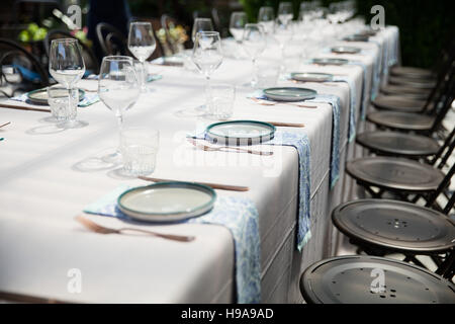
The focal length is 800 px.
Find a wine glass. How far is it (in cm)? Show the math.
Location: (117, 90)
Edges: (115, 162), (118, 56)
Apparent size = sqrt((118 - 115)^2 + (162 - 56)^2) = 106 px
Actual size ≈ 24.3 cm
Distance from the camera = focal length * actual size / apparent size = 800 * 24.3 / 106 = 183.4 cm
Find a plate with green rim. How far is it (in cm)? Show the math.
Location: (167, 201)
Edges: (117, 205), (215, 198)
Apparent size = sqrt((215 - 117)^2 + (205 - 198)^2) = 98 px
Actual size ≈ 19.6 cm
Distance from the camera = focal length * actual size / apparent size = 800 * 19.6 / 98 = 160.0 cm
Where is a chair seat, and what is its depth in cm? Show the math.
Location: (395, 174)
Edges: (346, 167), (442, 179)
Apparent size = sqrt((442 - 346)^2 + (179 - 167)^2) = 97 px
Actual size ≈ 32.6 cm
Distance from the camera = focal length * actual size / apparent size = 800 * 32.6 / 97 = 268.9 cm
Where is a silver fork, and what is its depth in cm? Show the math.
Location: (226, 148)
Edges: (188, 141), (272, 154)
Apparent size = sqrt((272 - 188)^2 + (154 - 141)^2) = 85 px
Actual size ≈ 20.5 cm
Distance from the camera = focal length * actual size / apparent size = 800 * 20.5 / 85 = 192.9 cm
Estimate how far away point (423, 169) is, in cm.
275.7
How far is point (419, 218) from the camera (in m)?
2.283
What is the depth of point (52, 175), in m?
1.741
